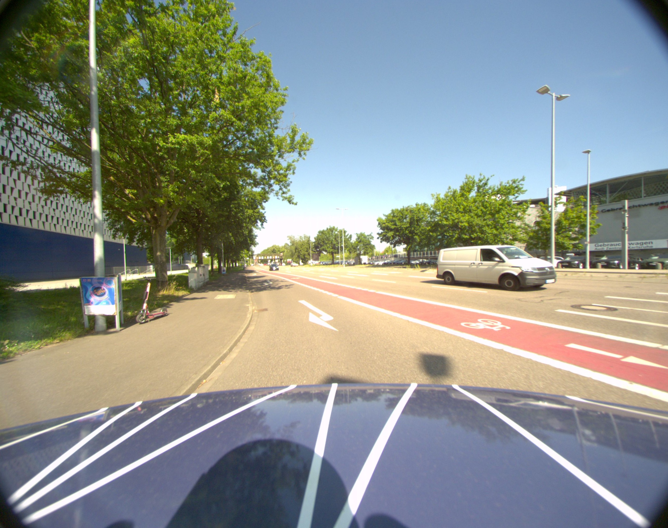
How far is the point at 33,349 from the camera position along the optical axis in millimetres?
4461

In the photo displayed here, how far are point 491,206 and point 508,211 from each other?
271cm

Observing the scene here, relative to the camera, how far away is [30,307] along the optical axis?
22.7 ft

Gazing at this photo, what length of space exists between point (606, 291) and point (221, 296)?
55.2ft

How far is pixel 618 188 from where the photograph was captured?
35.3 metres

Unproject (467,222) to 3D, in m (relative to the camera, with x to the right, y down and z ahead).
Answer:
(15.97, -5.36, 28.33)

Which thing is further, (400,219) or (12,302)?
(400,219)

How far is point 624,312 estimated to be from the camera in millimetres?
6161

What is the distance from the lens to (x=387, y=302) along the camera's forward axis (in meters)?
9.22

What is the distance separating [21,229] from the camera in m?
19.9

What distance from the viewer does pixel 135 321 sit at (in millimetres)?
5922

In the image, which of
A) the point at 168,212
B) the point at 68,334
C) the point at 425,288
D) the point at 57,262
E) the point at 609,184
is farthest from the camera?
the point at 609,184

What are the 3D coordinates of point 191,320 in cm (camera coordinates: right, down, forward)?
(-440, 164, 718)

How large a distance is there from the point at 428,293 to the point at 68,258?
3594cm

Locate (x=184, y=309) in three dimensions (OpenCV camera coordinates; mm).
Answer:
(-5701, 1628, 8889)

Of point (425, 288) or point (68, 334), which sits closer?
point (68, 334)

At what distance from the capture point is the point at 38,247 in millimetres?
21484

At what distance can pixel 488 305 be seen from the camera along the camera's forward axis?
25.3ft

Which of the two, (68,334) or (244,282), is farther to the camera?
(244,282)

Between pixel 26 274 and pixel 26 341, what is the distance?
83.9 feet

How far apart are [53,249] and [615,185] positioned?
68375mm

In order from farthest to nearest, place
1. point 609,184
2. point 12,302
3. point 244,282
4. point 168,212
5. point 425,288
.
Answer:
point 609,184 > point 244,282 > point 425,288 > point 168,212 > point 12,302

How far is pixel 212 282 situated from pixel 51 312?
1351cm
